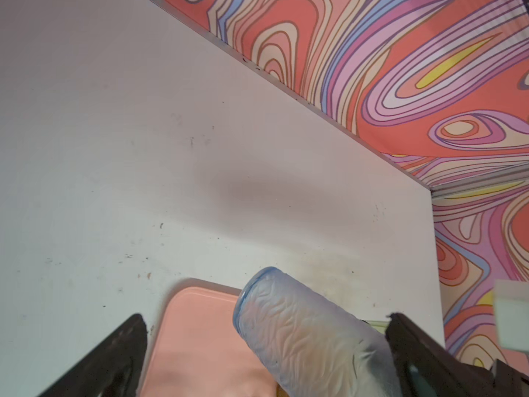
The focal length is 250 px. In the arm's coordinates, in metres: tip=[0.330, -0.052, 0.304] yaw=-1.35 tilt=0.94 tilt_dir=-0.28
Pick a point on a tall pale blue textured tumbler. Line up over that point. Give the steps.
Tall pale blue textured tumbler: at (328, 358)
Spot straight below the gripper: (141, 294)
Error right in the picture: about 0.078 m
Error up in the picture: about -0.029 m
Picture right, in the arm's axes = (cos(yaw), sin(yaw)) = (cos(-1.35), sin(-1.35)) = (0.219, -0.976)
Picture up, in the arm's axes = (-sin(yaw), cos(yaw)) = (0.976, 0.219)
Move = error right * picture right + error up * picture up = 0.078 * (0.219, -0.976) + (-0.029) * (0.976, 0.219) = (-0.011, -0.082) m
New position = tip + move = (0.330, -0.052) + (-0.011, -0.082) = (0.319, -0.134) m
Distance to move = sqrt((-0.011)^2 + (-0.082)^2) = 0.083 m
Already lined up (within 0.02 m)? 0.083 >= 0.02, so no
